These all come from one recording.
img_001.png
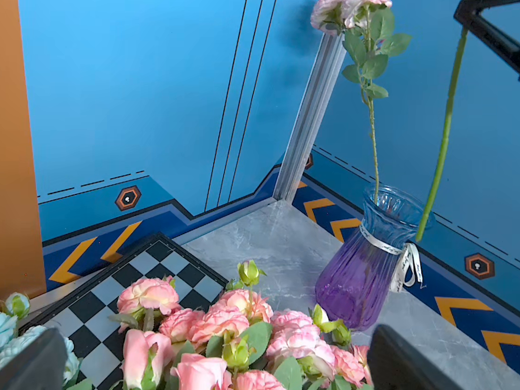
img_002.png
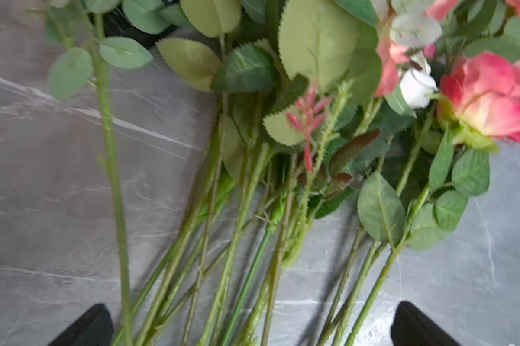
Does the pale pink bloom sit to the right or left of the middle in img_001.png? Left.
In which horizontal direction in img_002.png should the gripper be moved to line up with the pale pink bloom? Right.
